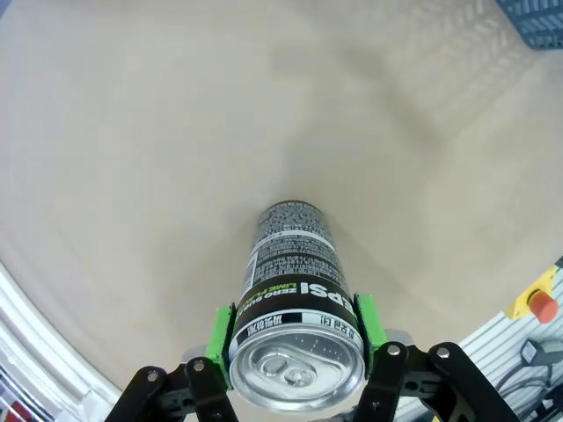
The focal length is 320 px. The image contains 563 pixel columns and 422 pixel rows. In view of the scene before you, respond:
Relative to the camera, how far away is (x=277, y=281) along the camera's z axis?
12.7cm

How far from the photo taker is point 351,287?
261 mm

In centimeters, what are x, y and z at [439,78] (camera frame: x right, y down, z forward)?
(11.7, -10.2, 20.2)

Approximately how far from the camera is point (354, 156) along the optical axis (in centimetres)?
22.6

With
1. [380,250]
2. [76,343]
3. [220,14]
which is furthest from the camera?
[76,343]

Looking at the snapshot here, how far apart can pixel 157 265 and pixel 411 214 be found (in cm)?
21.8

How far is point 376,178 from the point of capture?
0.230m

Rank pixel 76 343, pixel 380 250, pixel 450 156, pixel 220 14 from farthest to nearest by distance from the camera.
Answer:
pixel 76 343 → pixel 380 250 → pixel 450 156 → pixel 220 14

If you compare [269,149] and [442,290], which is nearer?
[269,149]

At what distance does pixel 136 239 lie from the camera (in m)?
0.258

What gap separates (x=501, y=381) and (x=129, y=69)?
2.470 ft

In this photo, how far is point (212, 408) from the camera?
3.24 inches

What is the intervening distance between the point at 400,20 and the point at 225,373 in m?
0.241

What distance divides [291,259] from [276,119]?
4.70 inches

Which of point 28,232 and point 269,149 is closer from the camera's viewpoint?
point 269,149

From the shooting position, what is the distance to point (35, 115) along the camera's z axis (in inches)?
8.83

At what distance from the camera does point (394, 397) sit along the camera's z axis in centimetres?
7.9

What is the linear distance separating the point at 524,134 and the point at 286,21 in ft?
0.702

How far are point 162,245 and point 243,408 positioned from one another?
0.708 feet

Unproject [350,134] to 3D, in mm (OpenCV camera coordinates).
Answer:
(49, -59, 221)

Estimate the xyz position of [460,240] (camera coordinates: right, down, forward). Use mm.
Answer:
(152, 21, 243)

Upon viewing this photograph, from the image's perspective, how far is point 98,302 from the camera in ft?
0.936

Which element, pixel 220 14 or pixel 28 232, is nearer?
pixel 220 14
